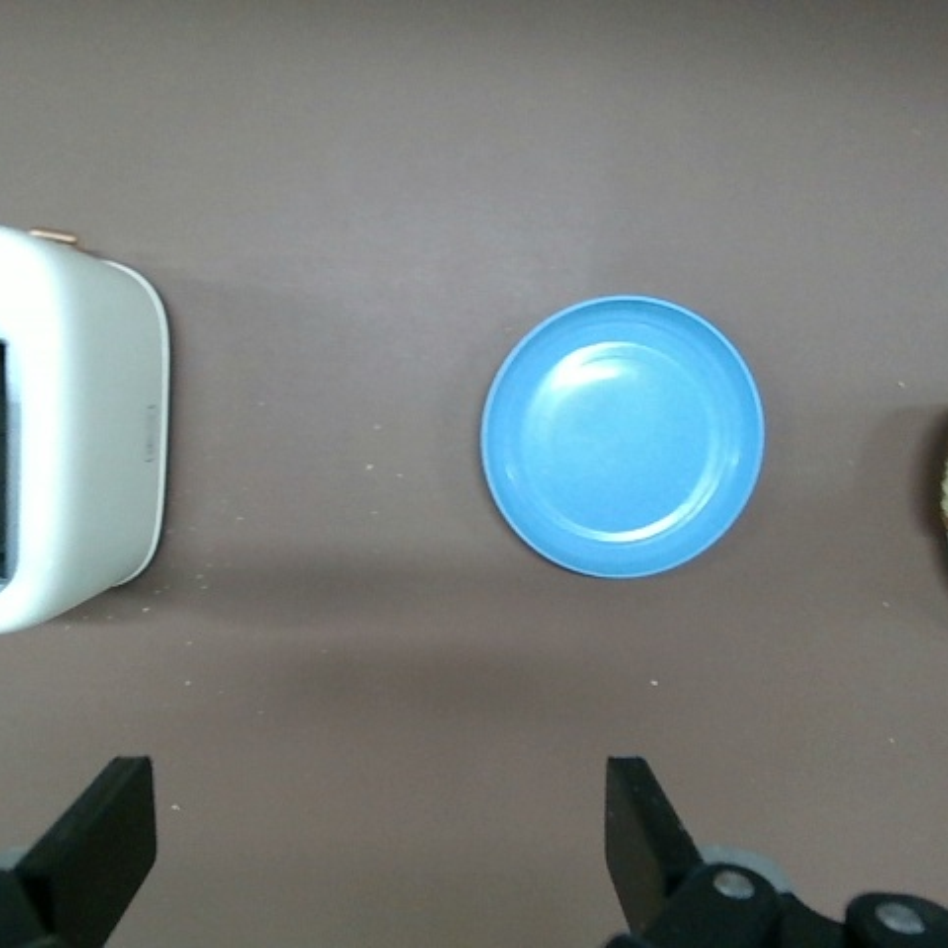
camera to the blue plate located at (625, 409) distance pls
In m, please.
around 0.550 m
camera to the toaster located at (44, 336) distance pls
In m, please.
around 0.393 m
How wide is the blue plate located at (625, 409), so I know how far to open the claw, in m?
around 0.199 m
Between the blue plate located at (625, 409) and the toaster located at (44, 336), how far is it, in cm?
around 37.4 cm
